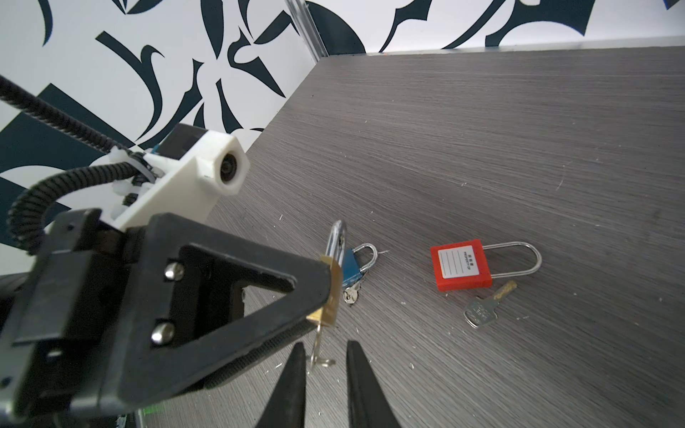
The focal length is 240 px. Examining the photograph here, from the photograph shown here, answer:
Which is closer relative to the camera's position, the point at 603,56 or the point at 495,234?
the point at 495,234

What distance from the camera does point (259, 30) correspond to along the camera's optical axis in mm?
569

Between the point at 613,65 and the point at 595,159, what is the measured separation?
126mm

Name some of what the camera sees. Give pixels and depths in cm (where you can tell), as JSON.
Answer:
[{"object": "blue padlock", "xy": [352, 265], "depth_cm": 28.7}, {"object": "key", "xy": [318, 348]}, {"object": "red padlock", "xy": [461, 265], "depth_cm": 22.5}]

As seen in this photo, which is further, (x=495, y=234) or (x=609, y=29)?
(x=609, y=29)

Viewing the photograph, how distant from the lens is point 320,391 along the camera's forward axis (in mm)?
250

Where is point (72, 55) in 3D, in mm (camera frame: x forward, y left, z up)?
(400, 425, 254)

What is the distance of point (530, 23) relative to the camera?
13.51 inches

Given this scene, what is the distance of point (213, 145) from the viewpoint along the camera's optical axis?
150 millimetres

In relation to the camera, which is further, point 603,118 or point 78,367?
point 603,118

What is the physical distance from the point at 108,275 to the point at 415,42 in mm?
578

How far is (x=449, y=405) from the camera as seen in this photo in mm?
198

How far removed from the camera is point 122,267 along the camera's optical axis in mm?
94

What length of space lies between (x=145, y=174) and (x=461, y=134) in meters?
0.347

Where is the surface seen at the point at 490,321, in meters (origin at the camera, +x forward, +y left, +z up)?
(0.210, -0.143, -0.086)

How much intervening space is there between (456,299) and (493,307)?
0.029 m

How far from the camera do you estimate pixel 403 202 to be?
311 millimetres

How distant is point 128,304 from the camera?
86 millimetres
